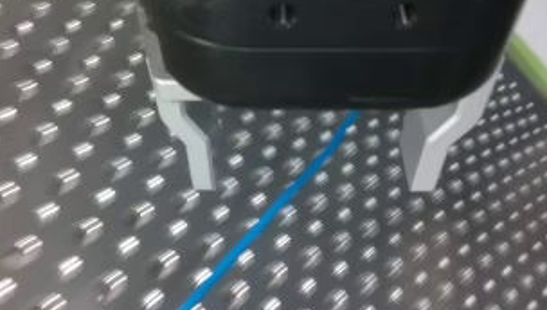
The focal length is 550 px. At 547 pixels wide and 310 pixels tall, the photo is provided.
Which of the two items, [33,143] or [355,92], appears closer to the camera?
[355,92]

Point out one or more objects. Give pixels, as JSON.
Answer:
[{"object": "blue cable", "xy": [263, 227]}]

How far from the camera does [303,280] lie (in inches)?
8.44

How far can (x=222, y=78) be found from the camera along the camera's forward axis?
0.088 m

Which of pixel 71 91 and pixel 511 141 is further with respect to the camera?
pixel 511 141

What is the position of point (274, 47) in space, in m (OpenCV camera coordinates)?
(0.000, -0.016, 0.082)

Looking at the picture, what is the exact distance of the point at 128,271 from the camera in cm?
18.1

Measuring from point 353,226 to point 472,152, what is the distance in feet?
0.419

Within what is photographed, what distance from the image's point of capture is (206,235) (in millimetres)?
204

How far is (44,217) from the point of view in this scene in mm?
177

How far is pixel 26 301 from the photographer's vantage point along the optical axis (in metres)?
0.160

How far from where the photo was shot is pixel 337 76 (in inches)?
3.43

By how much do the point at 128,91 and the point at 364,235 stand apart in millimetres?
120

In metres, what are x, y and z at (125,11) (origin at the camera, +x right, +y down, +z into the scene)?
(-0.068, -0.066, 0.251)

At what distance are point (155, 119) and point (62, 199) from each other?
2.14 inches

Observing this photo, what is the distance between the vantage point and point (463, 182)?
310mm

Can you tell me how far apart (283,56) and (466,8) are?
27mm

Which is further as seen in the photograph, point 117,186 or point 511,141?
point 511,141
